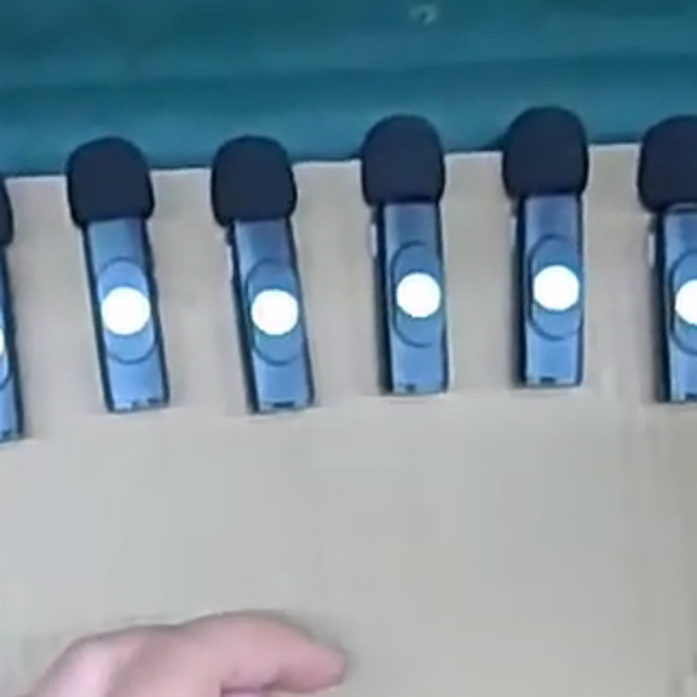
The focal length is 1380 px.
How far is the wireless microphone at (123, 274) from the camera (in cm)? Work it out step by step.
Opposite edges: (102, 137), (148, 408)
True span across the view ≈ 6.5 cm
Span in the image = sqrt((148 - 102)^2 + (408 - 137)^2) = 275 px
Depth = focal length * true span / span in the image = 1380 * 6.5 / 275 = 32.6 cm
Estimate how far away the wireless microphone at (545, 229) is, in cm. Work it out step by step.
Opposite edges: (545, 106), (545, 387)
True span across the view ≈ 6.7 cm
Span in the image = 387 - 106 = 281 px
Depth = focal length * true span / span in the image = 1380 * 6.7 / 281 = 32.9 cm
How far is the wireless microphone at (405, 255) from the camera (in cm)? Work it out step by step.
Opposite edges: (402, 115), (407, 395)
True span across the view ≈ 6.7 cm
Span in the image = sqrt((407 - 402)^2 + (395 - 115)^2) = 280 px
Depth = focal length * true span / span in the image = 1380 * 6.7 / 280 = 33.0 cm
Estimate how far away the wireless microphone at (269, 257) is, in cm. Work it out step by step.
Opposite edges: (247, 135), (272, 411)
True span across the view ≈ 6.6 cm
Span in the image = sqrt((272 - 247)^2 + (411 - 135)^2) = 277 px
Depth = focal length * true span / span in the image = 1380 * 6.6 / 277 = 32.9 cm
